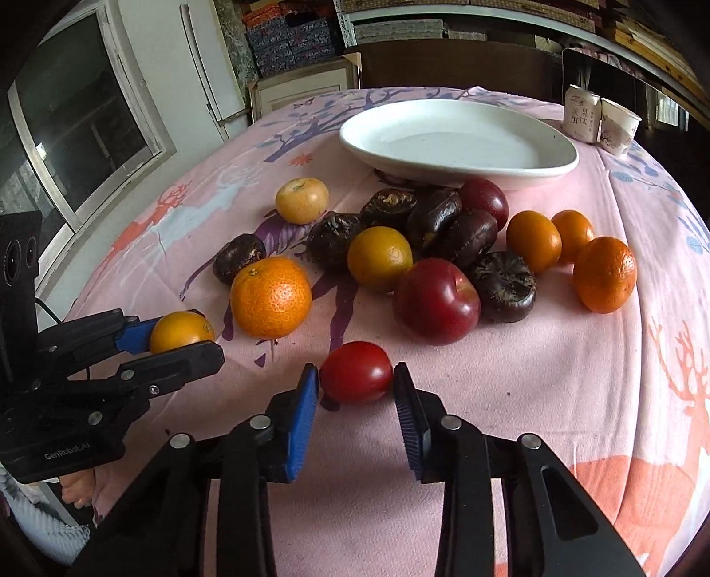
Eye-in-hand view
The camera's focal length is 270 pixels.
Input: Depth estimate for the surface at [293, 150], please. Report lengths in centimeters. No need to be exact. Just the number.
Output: 33
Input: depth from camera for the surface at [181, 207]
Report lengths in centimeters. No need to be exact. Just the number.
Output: 30
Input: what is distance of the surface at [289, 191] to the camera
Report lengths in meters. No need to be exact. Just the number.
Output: 0.20
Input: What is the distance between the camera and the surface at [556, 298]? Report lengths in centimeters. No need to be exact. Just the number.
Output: 13
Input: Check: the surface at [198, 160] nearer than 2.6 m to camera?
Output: yes
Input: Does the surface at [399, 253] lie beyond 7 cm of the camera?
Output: yes
